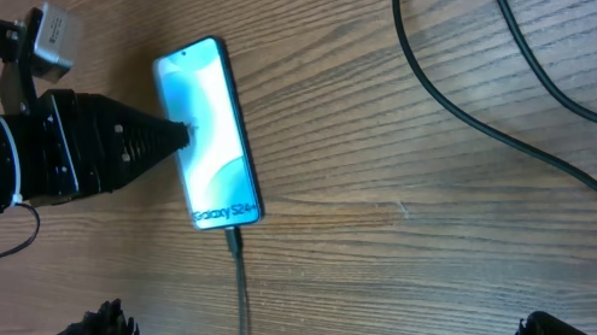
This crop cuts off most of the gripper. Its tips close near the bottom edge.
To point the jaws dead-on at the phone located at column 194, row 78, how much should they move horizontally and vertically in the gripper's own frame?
It needs 121 mm left and 18 mm up.
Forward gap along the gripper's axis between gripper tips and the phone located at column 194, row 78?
Approx. 269 mm.
